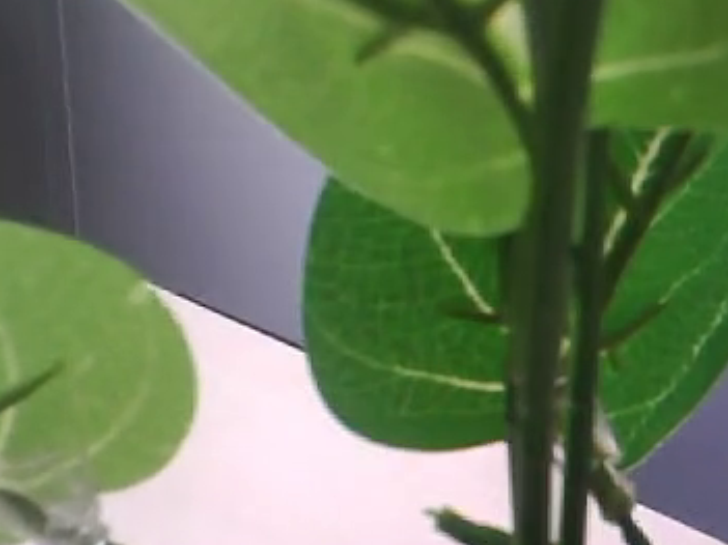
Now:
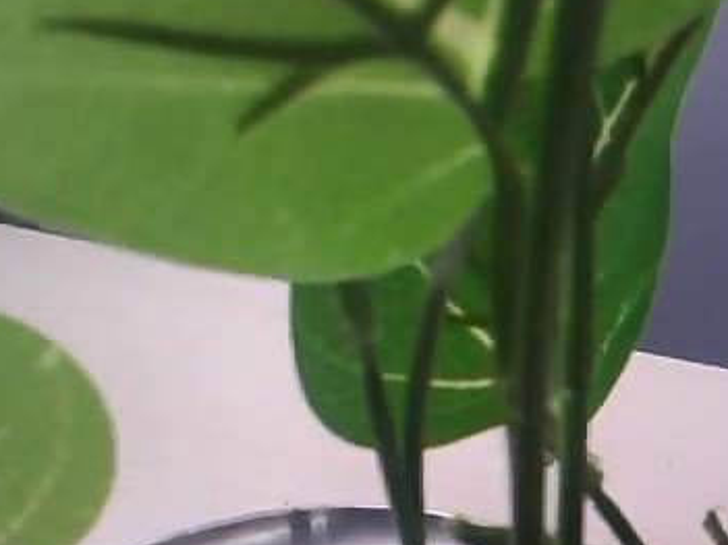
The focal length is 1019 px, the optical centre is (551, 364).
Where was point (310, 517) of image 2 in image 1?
out of view
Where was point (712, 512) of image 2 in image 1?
out of view
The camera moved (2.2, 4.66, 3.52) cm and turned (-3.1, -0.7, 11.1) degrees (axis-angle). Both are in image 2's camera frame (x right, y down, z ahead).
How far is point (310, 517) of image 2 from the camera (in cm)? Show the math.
Match in image 1: out of view, so can't triangulate
Depth ~ 40.8 cm
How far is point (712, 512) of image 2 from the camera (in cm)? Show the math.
Match in image 1: out of view, so can't triangulate
Depth ~ 40.1 cm
